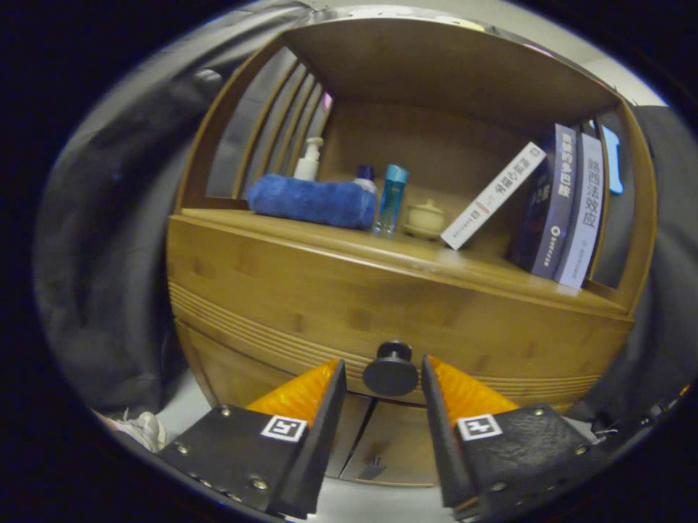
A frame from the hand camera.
Query: How far is the small cream lidded pot at 424,217 from where the picture was taken? Use millimeters. Number only.
Result: 394
Query: Can you tell how far the closed wooden drawer at 352,309 is from the camera? Use millimeters. Number only.
Result: 177
Query: Which object, the white leaning book at 492,196 or the white pump bottle at 309,160, has more distance to the camera?
Result: white pump bottle
Query: Report the depth value at the point at 347,345. Use millimeters. Number only.
Result: 182
